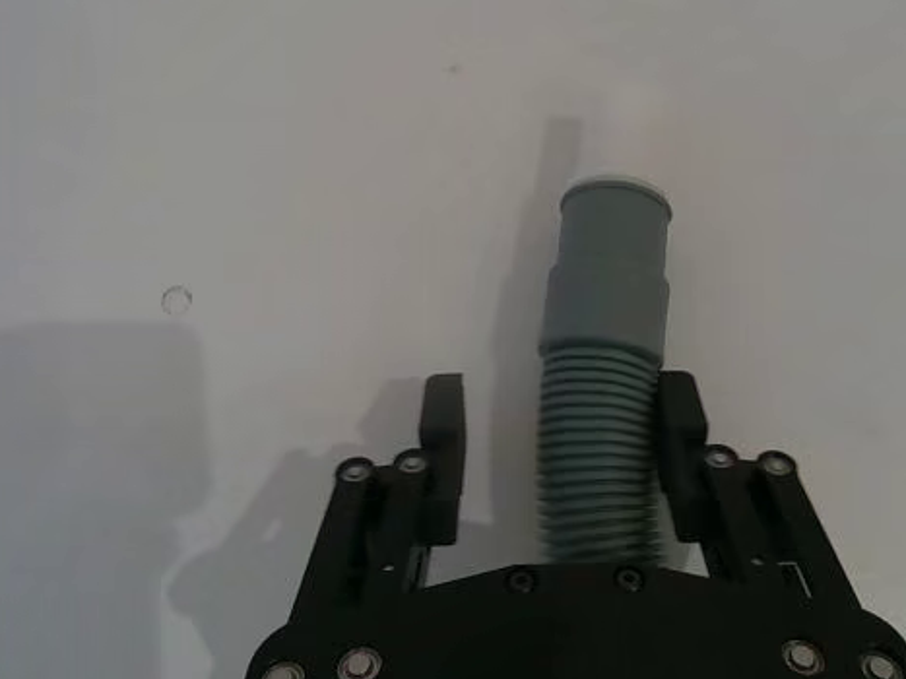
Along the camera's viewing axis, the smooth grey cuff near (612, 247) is 6.5 inches out.
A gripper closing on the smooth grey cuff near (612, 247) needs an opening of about 0.9 inches.
